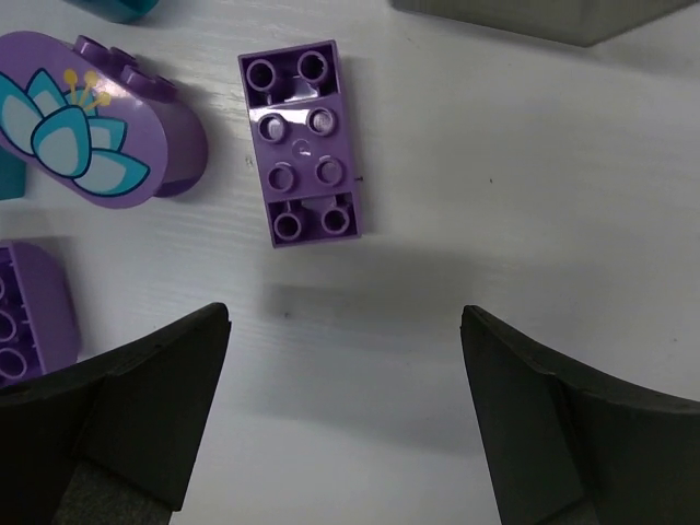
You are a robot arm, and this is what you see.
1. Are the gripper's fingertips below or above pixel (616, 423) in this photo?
above
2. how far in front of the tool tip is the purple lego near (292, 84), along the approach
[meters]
0.053 meters
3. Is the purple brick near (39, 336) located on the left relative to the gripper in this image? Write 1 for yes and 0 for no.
1
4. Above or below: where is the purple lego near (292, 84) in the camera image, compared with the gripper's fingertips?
above
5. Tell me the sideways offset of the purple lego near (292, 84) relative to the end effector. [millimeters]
17 millimeters left
